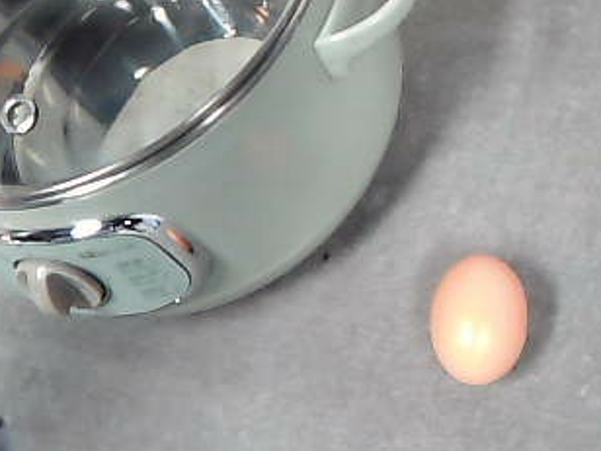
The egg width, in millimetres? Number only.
42
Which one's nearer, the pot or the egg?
egg
